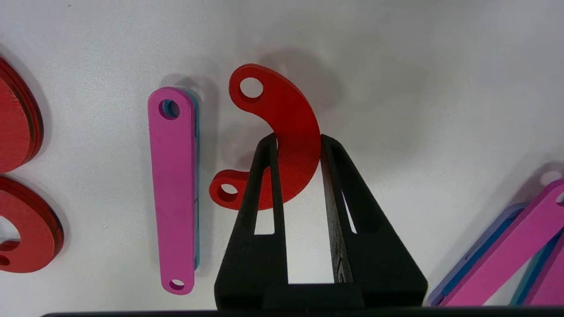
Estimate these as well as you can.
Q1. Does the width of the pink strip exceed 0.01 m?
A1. yes

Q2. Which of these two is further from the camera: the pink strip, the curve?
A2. the pink strip

